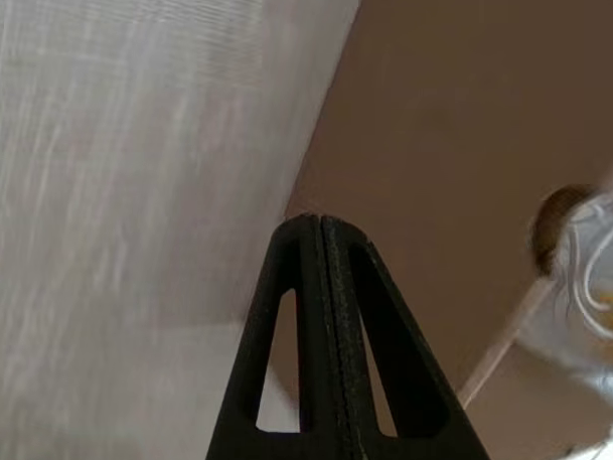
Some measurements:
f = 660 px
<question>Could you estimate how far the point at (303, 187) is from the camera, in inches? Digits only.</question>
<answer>10.2</answer>
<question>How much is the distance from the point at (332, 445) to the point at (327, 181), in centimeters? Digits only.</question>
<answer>17.2</answer>
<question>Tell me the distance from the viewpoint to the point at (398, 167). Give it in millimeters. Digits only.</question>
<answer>214</answer>
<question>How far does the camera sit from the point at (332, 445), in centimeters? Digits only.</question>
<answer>7.9</answer>
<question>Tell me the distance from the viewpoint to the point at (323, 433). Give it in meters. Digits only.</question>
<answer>0.081</answer>
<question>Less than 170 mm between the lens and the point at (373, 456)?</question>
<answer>Yes</answer>
